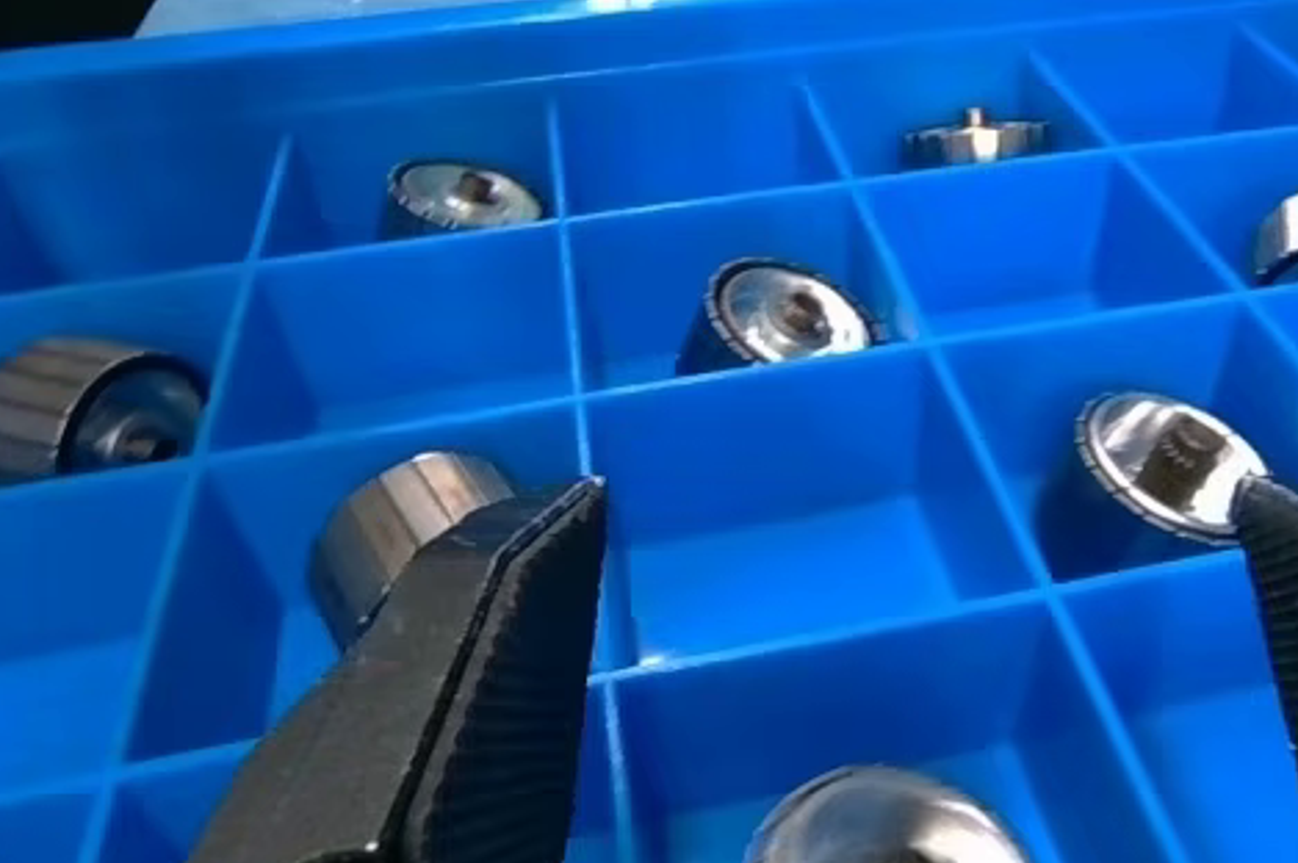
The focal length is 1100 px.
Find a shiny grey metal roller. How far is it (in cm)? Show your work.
Position in the image: (435, 490)
Opposite edges: (317, 598), (472, 456)
Apparent size = √((472 - 317)² + (598 - 456)²) = 210 px
True size ≈ 2.8 cm
Distance = focal length × true size / apparent size = 1100 × 2.8 / 210 = 14.7 cm
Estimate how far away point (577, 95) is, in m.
0.225
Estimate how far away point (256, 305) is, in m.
0.183
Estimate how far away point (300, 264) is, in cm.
18.5
